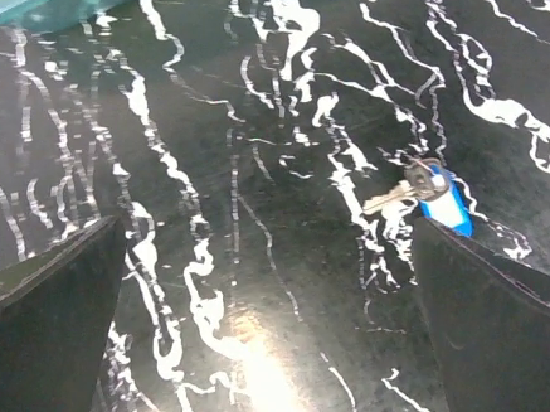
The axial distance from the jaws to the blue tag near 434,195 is 3.6 inches.
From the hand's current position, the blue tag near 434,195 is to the right.
